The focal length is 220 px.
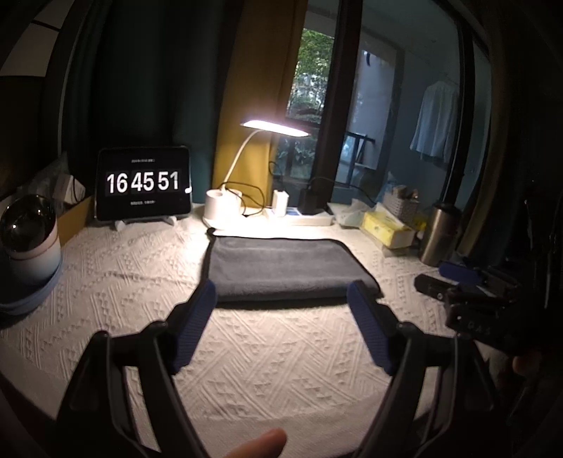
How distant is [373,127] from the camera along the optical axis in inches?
88.32

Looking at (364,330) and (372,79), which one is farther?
(372,79)

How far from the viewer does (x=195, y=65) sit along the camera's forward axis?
0.389 meters

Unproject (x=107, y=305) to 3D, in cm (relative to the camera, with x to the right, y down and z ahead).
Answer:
(-24.4, 11.0, 21.7)

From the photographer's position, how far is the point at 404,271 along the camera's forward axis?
0.443 metres

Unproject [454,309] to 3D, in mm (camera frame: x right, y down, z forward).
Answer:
(134, 63, 116)

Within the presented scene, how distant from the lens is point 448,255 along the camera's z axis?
457 millimetres

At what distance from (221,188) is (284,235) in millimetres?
196

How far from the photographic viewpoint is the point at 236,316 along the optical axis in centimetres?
27.4

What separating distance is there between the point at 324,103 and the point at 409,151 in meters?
1.850

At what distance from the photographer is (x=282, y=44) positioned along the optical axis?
38.8 cm

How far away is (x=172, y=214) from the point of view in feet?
1.571

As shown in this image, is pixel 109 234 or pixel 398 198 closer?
pixel 109 234

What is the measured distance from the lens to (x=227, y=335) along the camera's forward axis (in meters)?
0.242

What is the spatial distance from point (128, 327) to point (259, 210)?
468mm

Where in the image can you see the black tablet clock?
(143, 182)

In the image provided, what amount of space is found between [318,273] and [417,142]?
2022 millimetres

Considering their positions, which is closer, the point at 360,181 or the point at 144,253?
the point at 144,253
